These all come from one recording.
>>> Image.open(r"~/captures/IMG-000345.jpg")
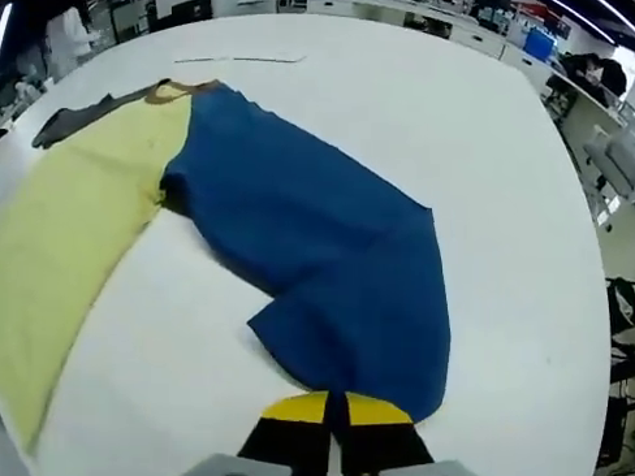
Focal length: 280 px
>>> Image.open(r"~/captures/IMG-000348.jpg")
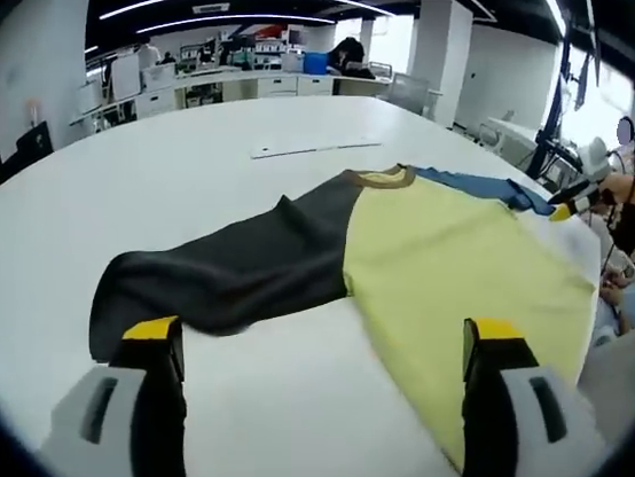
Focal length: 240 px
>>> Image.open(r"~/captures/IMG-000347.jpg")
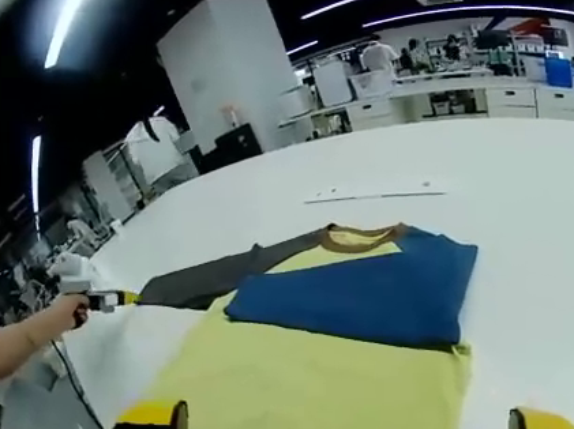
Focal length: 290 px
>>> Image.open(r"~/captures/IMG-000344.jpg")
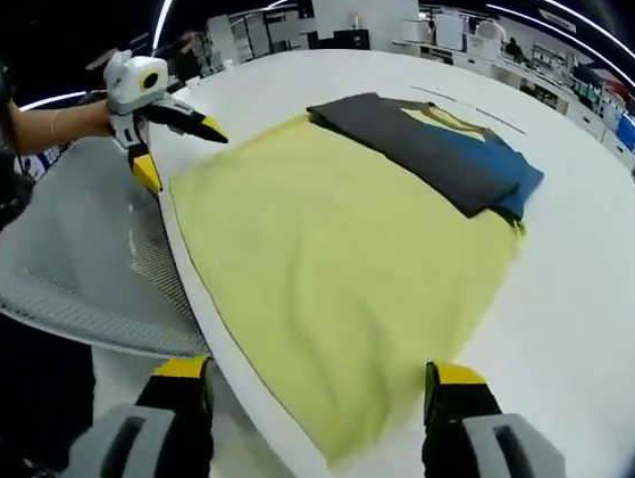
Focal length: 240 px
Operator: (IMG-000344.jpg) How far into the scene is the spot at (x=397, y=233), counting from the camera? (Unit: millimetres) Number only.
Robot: 182
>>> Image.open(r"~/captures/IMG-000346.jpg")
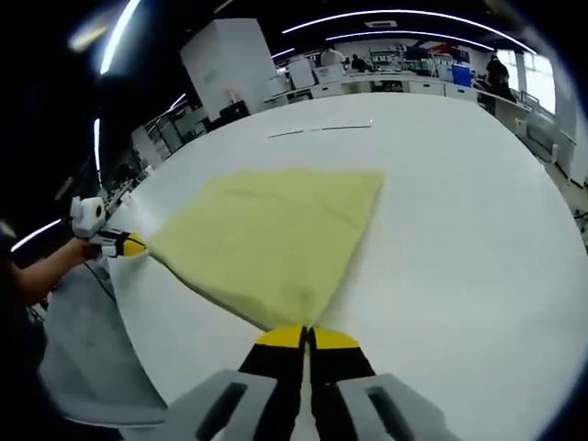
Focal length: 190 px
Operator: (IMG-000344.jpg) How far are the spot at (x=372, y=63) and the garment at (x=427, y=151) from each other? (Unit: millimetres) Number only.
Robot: 724
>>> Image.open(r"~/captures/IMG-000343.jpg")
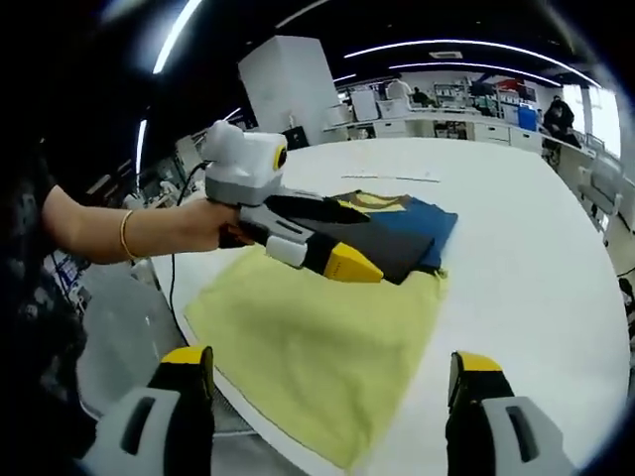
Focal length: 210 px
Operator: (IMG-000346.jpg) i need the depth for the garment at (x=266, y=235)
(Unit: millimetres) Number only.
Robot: 198
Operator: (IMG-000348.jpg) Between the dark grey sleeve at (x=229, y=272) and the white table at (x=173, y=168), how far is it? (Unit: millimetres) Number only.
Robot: 278
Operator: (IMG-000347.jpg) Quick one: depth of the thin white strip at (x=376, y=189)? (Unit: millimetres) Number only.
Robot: 540
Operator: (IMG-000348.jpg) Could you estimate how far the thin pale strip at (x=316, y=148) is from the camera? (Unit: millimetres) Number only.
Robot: 447
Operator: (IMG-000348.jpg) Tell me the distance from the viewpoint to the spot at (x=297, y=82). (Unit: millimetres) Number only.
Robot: 1966
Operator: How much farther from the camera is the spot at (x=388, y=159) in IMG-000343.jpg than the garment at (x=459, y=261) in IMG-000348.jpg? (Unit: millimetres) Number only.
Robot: 402
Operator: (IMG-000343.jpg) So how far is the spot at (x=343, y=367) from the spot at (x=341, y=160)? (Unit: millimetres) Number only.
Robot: 758
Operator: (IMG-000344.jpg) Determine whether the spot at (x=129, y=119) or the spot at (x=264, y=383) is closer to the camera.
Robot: spot at (x=264, y=383)
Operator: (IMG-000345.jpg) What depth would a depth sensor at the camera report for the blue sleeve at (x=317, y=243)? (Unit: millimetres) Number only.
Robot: 162
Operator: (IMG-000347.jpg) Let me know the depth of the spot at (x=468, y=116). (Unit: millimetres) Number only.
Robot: 3705
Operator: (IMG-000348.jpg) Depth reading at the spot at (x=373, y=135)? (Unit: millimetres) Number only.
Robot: 545
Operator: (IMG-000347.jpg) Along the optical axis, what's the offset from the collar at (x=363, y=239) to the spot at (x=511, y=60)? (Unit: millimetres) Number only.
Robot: 3230
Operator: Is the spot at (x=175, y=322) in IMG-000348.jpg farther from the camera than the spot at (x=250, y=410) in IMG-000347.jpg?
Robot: No.
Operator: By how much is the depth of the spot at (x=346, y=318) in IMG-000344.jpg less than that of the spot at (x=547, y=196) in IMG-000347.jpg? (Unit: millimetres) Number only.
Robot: 171
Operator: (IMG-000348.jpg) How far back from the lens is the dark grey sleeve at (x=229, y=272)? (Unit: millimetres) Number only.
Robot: 205
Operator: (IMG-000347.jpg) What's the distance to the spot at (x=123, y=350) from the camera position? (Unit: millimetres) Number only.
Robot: 424
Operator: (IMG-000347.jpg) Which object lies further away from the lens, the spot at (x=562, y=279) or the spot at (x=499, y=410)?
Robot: spot at (x=562, y=279)
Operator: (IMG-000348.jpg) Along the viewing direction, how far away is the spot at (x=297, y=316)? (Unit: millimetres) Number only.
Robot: 188
